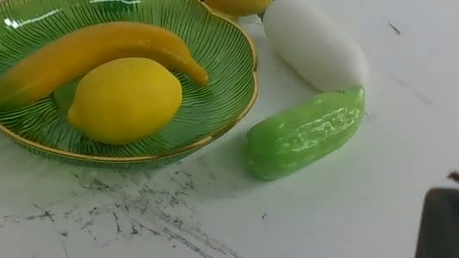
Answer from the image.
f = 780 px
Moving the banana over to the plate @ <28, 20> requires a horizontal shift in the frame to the left.
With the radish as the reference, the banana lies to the left in the picture.
